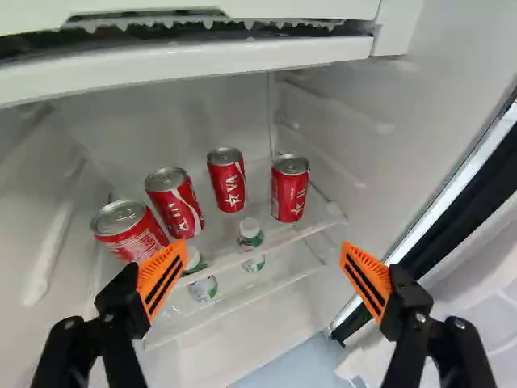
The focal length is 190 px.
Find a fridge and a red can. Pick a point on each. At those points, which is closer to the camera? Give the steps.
Fridge: at (390, 92), depth ≈ 20.9 cm
Red can: at (224, 162), depth ≈ 29.0 cm
Compare the depths: 20.9 < 29.0
Closer: fridge
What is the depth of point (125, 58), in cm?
10.8
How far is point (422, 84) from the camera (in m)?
0.181
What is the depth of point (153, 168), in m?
0.424
